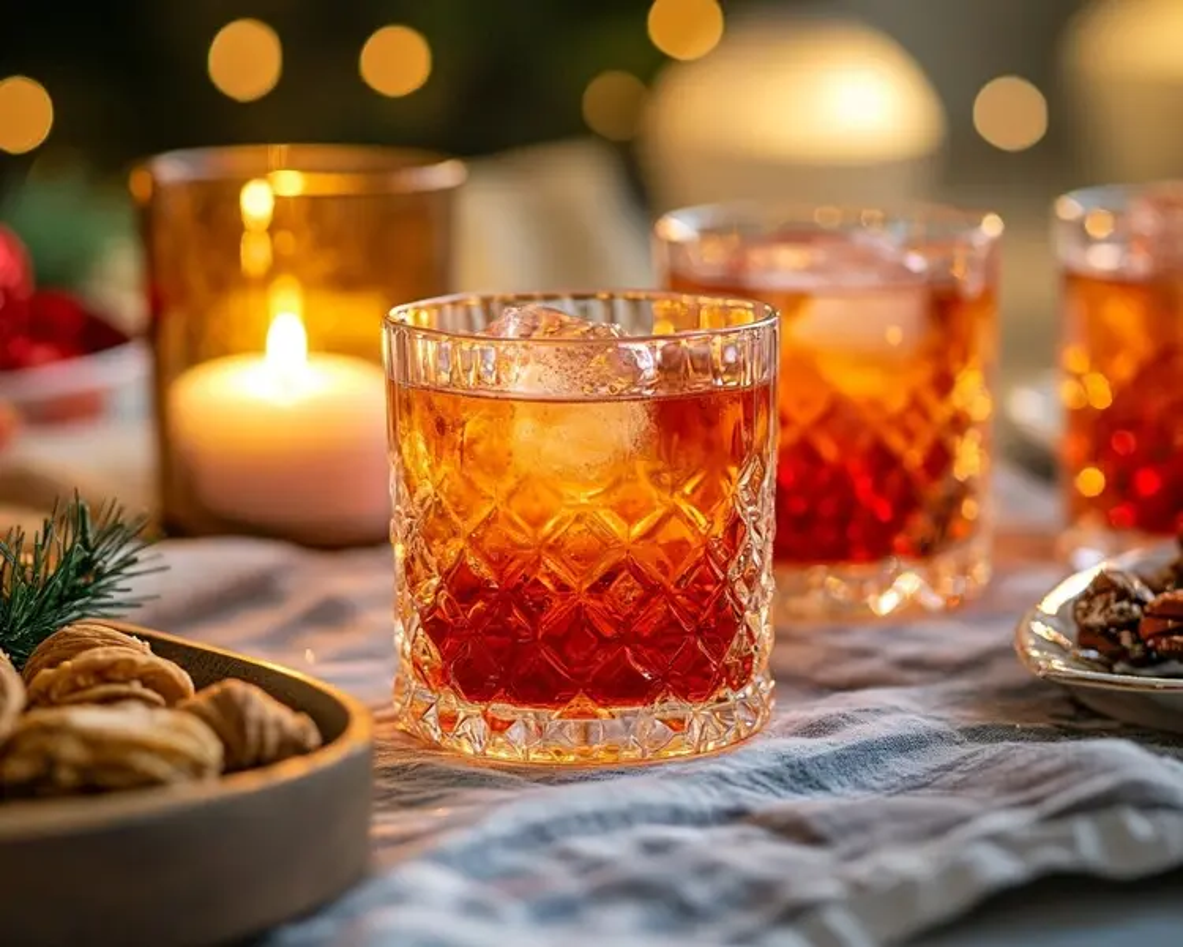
- Now find how far the amber glass candle holder @ (x=283, y=329) is from the large ice cube @ (x=847, y=294).
- The distance from the large ice cube @ (x=847, y=294) to the amber glass candle holder @ (x=283, y=329) is 0.172 m.
- Distance of the large ice cube @ (x=847, y=294) from camera < 1.3 m?
- yep
- Could you tell me how far apart the glass of cocktail with ice @ (x=581, y=523) and pixel (x=761, y=247) really are?
- Pixel (x=761, y=247) lies at a distance from the glass of cocktail with ice @ (x=581, y=523) of about 0.165 m.
- What's the range from the camera to the glass rim @ (x=587, y=295)?
- From where the picture was taken, the glass rim @ (x=587, y=295) is about 0.711 m away.
- Say how far the glass rim @ (x=587, y=295) is from pixel (x=1084, y=488).
- The direct distance between the glass rim @ (x=587, y=295) and pixel (x=1084, y=488) works out to 0.178 m.
- At what distance from the camera does the amber glass candle holder appear?
- The estimated depth of the amber glass candle holder from the camera is 0.864 m.
- Tell which is farther away: the glass of cocktail with ice @ (x=581, y=523) or the white pillar candle.
- Comparing the white pillar candle and the glass of cocktail with ice @ (x=581, y=523), the more distant object is the white pillar candle.
